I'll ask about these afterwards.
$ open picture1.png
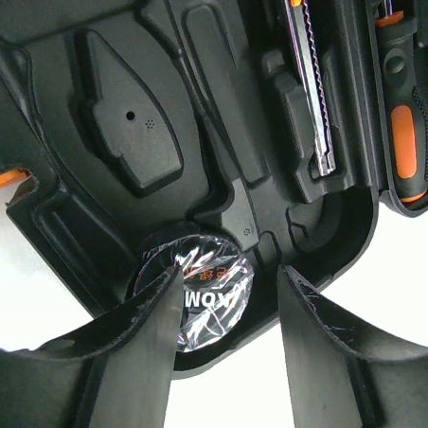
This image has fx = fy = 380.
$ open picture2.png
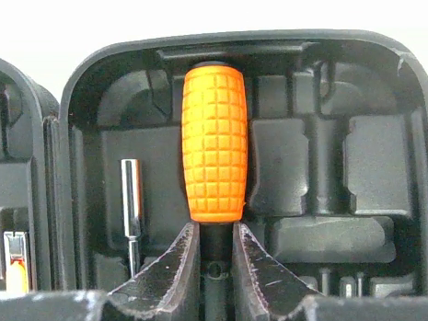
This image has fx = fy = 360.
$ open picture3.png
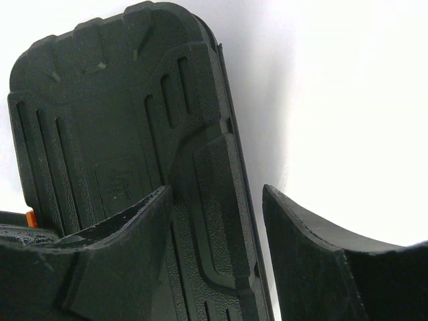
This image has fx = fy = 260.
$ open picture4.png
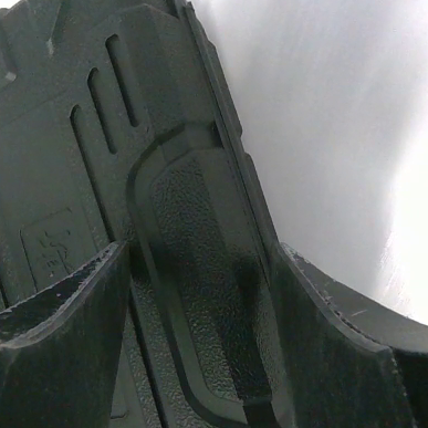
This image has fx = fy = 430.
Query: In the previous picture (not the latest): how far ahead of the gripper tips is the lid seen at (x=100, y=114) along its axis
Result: 1.6 inches
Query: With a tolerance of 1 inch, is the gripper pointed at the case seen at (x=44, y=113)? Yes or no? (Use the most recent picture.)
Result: No
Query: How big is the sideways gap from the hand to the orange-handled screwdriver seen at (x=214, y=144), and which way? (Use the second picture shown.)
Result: Left: 0.2 inches
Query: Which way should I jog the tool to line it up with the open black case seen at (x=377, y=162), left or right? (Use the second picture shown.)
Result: Right
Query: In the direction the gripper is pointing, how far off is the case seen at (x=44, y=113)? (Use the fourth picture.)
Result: 1.7 inches
